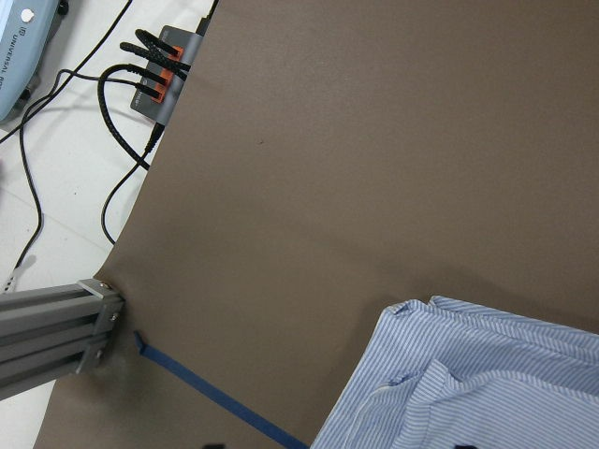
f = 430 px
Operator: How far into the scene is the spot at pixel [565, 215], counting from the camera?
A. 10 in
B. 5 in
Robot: A.
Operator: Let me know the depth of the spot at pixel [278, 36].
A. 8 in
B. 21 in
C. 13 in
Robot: C.
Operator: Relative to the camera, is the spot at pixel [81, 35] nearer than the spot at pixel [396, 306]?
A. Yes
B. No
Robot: B.
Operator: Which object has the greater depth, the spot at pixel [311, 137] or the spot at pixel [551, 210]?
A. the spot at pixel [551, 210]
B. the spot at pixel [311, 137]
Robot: B.
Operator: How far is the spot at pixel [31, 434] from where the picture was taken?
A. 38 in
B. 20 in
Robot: B.
